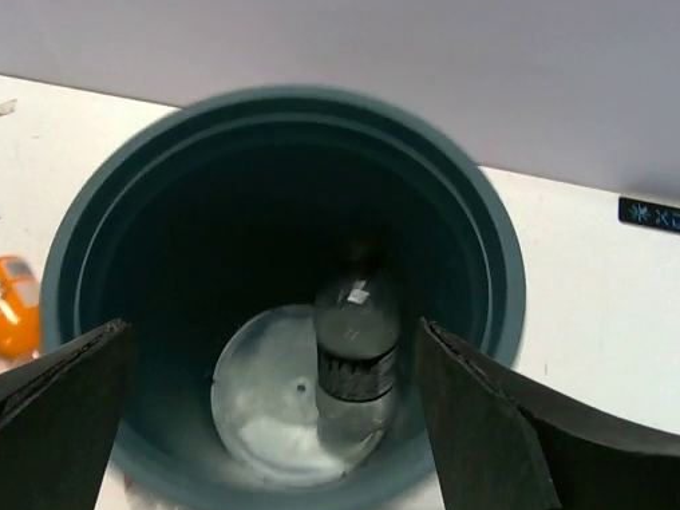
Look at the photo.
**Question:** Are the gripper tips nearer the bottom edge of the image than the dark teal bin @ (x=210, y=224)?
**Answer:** Yes

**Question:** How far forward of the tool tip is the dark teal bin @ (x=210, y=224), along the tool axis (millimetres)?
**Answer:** Around 171 mm

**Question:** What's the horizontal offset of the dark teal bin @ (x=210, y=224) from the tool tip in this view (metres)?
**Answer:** 0.053 m to the left

